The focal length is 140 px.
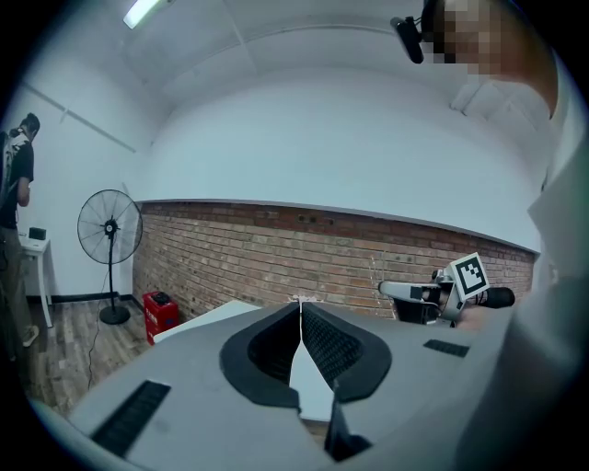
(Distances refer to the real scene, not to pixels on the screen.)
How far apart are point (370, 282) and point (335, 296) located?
22.8cm

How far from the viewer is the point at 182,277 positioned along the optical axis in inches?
39.87

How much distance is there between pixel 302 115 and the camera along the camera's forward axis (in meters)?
0.846

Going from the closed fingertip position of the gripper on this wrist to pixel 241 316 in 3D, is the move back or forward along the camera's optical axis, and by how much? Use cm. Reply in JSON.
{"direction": "back", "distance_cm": 3.2}

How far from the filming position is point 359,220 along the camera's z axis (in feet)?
2.707

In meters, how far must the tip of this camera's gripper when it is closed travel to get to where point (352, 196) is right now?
0.722

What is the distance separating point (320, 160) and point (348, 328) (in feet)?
2.862

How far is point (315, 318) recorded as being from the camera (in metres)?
0.087

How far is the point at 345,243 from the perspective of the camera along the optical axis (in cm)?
82.1

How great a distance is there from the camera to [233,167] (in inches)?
34.89

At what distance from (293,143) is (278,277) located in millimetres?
879

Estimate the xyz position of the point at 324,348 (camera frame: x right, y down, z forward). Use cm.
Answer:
(1.8, 7.4, 7.5)

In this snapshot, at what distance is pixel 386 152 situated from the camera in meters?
0.703

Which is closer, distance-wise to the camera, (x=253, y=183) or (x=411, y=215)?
(x=411, y=215)

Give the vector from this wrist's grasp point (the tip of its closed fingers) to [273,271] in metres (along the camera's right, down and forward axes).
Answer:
(-0.152, 0.185, 0.763)

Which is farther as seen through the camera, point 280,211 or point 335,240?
point 280,211

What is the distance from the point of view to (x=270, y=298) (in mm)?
851

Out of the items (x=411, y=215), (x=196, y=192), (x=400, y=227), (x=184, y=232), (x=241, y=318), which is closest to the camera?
(x=241, y=318)

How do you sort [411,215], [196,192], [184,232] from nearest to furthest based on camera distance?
[411,215] < [196,192] < [184,232]

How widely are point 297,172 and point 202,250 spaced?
949mm

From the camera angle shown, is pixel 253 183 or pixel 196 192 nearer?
pixel 253 183

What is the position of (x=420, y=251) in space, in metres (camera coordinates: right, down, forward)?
(0.800, 0.108, 0.720)

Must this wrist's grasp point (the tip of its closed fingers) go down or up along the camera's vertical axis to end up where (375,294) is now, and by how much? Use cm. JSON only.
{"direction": "down", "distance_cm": 31.1}

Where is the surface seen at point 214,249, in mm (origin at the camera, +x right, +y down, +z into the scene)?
(-625, 114, 980)

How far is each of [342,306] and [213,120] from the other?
1950 millimetres

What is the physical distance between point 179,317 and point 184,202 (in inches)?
43.63

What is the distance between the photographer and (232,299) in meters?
0.897
